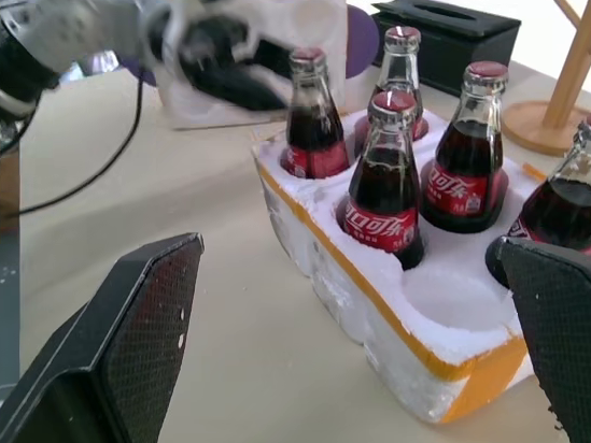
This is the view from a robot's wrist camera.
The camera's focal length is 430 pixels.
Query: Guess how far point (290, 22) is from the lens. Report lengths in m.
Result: The depth is 0.525 metres.
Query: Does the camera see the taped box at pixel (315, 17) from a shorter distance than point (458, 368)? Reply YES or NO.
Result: NO
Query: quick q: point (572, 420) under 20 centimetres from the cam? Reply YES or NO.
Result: YES
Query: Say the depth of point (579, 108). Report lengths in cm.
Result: Depth: 58.6 centimetres.
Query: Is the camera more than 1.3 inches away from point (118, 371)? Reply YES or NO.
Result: YES
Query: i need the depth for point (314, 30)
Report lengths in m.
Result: Looks like 0.537 metres.
